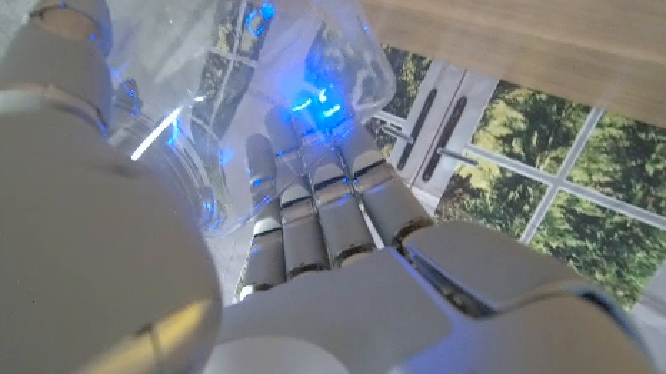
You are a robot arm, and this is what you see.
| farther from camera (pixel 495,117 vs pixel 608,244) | pixel 495,117 |
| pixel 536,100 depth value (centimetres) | 45.4 |
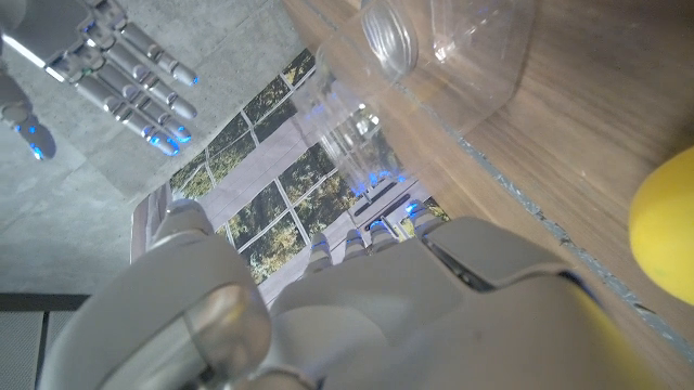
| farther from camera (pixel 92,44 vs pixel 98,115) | pixel 98,115 |
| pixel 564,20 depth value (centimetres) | 11.6 |
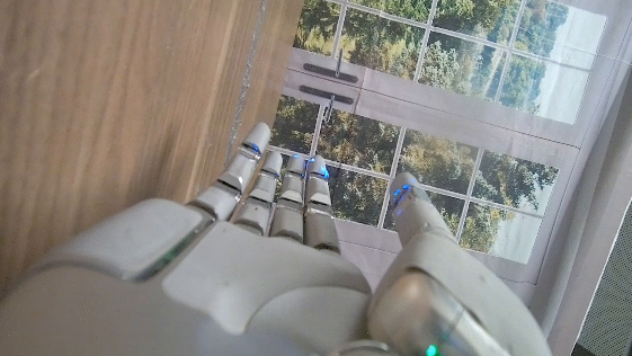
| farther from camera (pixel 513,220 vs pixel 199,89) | pixel 513,220 |
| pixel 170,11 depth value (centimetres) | 15.4 |
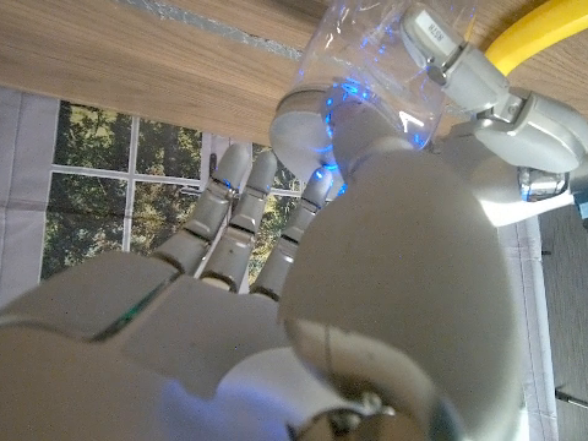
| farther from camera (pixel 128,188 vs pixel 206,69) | pixel 128,188 |
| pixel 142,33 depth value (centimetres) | 29.4 |
